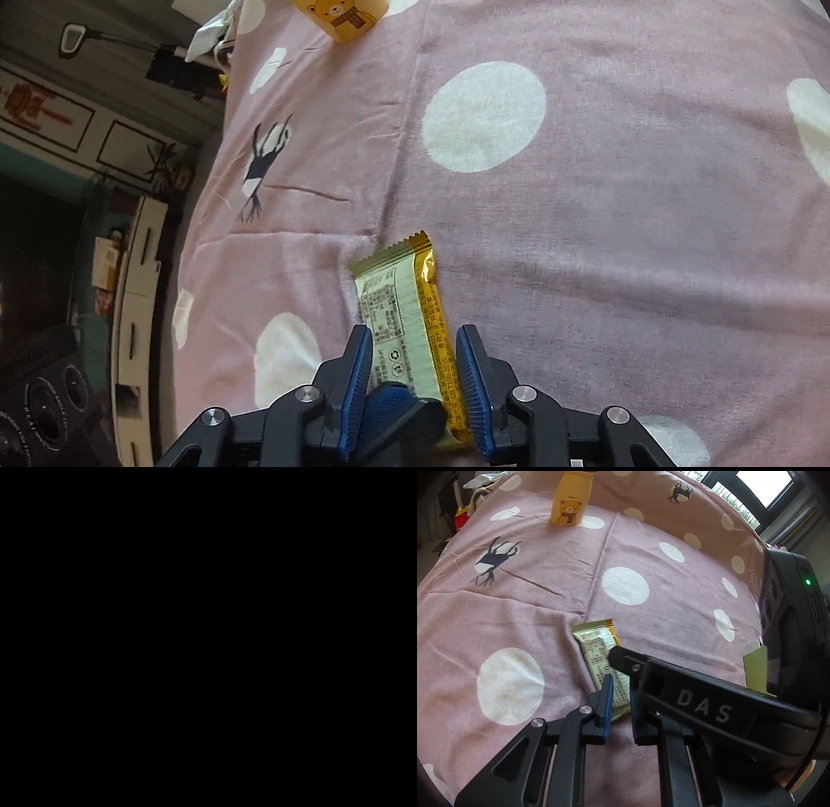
**Depth to point (537, 758), please.**
47 millimeters

**Less than 100 millimeters from the camera: is that where the pale green card at (755, 667) is?**
no

**Report the depth value at point (707, 611).**
257 millimeters

